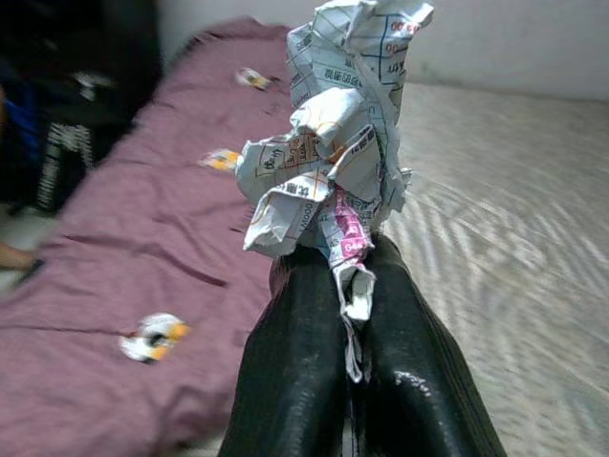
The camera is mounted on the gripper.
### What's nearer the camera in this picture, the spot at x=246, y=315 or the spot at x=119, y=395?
Between the spot at x=246, y=315 and the spot at x=119, y=395, the one closer to the camera is the spot at x=119, y=395.

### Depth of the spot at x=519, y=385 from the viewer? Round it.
From the viewpoint of this photo, the spot at x=519, y=385 is 49 centimeters away.

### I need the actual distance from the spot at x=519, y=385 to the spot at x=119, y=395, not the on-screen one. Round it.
Measured point to point, the spot at x=519, y=385 and the spot at x=119, y=395 are 47 centimeters apart.

